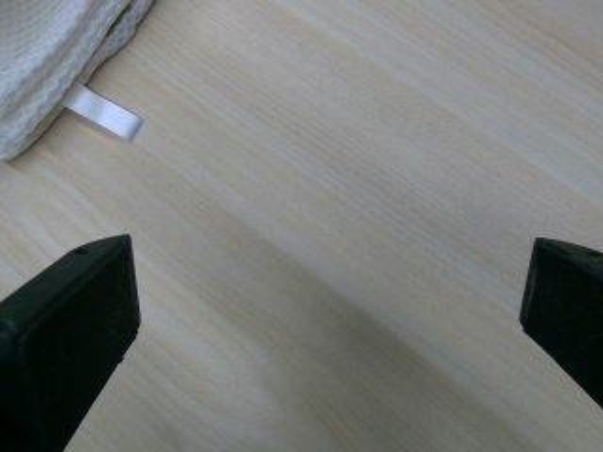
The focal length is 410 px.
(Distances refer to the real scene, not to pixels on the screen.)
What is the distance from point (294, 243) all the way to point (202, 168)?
1.84 inches

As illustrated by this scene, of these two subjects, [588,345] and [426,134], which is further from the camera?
[426,134]

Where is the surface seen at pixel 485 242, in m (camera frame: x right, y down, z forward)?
(0.066, 0.006, 0.148)

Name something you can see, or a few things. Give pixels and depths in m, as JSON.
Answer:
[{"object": "small white tag", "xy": [102, 113], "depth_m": 0.164}]

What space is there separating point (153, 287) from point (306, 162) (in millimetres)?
74

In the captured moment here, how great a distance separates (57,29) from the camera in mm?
147

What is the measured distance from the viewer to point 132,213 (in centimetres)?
15.8

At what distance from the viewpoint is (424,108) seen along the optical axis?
157 millimetres

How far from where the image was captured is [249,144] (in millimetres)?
159

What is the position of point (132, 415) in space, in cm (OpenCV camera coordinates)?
(-6.1, 6.8, 14.6)

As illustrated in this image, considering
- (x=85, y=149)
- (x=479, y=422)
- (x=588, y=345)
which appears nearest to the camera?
(x=588, y=345)

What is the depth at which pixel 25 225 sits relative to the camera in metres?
0.16

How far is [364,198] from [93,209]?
106 mm

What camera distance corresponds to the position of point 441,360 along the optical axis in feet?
0.47

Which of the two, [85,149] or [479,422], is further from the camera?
[85,149]

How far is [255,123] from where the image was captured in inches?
6.32

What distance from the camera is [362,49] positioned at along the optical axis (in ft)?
0.53
